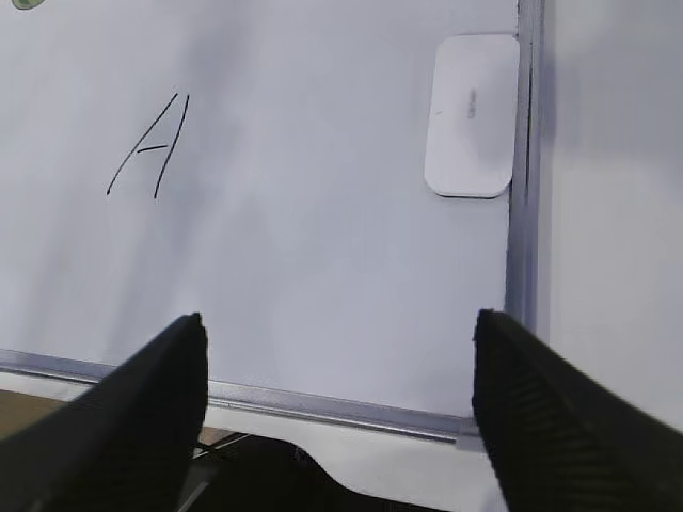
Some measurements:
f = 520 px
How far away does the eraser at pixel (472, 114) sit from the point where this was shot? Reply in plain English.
About 38.0 cm from the camera.
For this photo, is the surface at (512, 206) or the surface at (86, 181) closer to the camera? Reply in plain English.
The surface at (512, 206), I think.
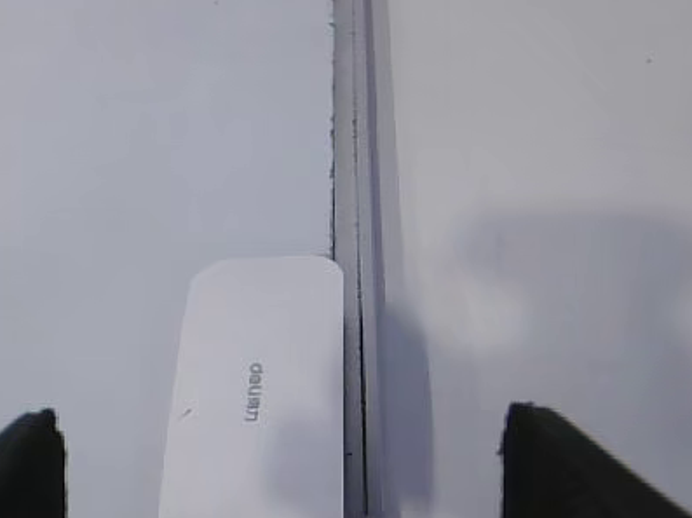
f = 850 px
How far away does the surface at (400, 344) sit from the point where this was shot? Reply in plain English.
About 35.0 cm from the camera.
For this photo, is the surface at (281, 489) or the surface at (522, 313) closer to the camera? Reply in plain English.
The surface at (281, 489), I think.
